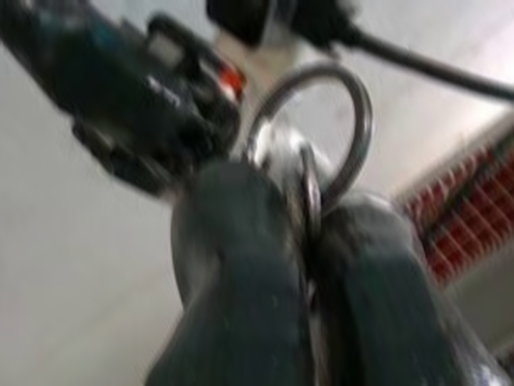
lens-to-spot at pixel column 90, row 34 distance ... 7.3 inches.
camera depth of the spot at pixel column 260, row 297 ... 2.6 inches.
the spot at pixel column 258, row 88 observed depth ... 10.3 inches.
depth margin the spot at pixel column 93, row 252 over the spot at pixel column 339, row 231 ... 23.2 inches.
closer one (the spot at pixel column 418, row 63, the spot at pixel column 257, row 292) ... The spot at pixel column 257, row 292.
